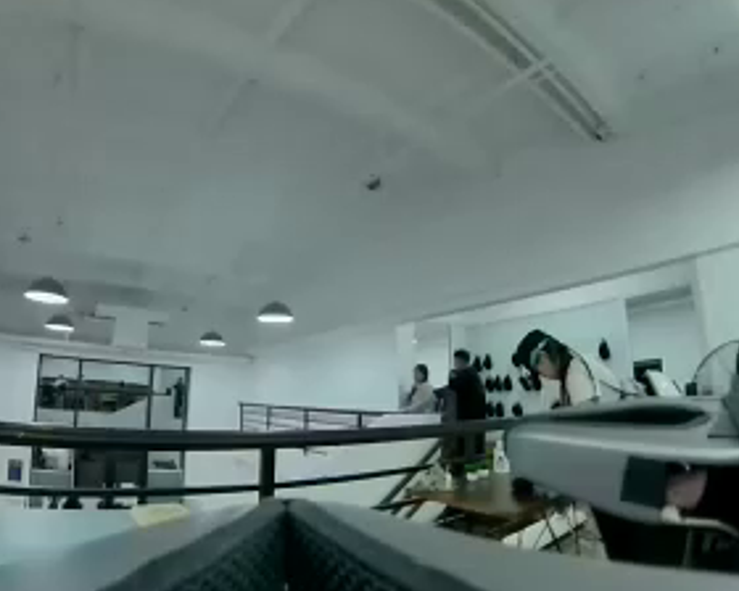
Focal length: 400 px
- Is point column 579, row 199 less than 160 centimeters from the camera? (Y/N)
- N
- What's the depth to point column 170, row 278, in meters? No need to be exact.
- 5.70 meters
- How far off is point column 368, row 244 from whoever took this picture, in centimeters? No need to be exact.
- 525 centimeters
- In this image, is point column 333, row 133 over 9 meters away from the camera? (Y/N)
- N
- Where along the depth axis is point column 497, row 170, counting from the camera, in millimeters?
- 4141 millimeters
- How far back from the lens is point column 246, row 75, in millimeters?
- 2672 millimeters
